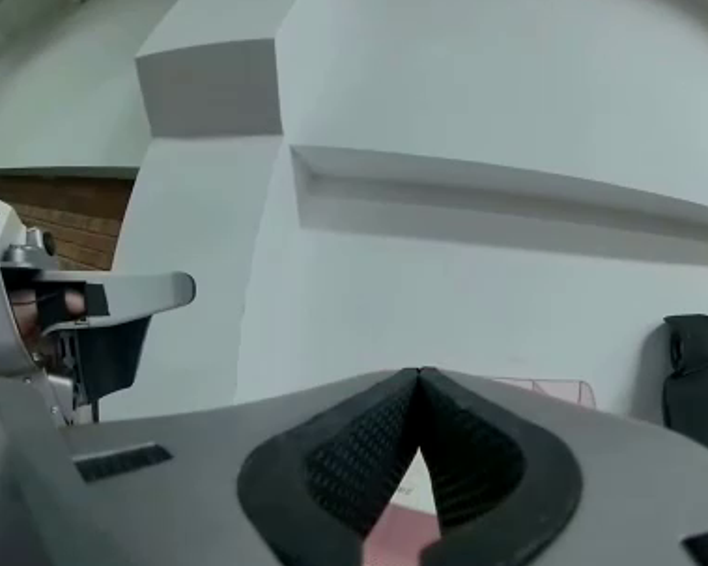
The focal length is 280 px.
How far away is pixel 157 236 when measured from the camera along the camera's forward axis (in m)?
0.603

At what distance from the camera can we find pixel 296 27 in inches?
18.98

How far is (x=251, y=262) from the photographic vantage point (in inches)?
21.95

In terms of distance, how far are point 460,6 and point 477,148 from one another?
57.4 centimetres

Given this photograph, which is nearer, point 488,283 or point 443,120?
point 443,120

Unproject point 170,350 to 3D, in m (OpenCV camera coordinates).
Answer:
(-0.382, 0.147, 0.570)

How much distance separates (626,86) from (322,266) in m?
1.089

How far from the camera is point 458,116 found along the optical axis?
548 millimetres

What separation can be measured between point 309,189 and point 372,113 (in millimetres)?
275

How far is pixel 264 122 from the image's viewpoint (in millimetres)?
564

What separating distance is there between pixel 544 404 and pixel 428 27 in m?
0.939

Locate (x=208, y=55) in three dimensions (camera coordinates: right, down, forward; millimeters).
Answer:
(-343, -463, 476)

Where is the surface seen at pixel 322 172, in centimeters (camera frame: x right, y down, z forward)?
(-9.4, -29.4, 73.5)

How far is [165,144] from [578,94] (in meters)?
1.126

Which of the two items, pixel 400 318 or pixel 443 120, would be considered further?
pixel 400 318

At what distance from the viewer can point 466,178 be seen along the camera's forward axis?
619 millimetres

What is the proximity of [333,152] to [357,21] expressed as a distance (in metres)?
0.465

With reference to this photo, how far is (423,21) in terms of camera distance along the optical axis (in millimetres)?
594

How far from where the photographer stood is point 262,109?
545 millimetres

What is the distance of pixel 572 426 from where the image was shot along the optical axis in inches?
2.34

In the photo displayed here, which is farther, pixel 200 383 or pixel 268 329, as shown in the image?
pixel 268 329
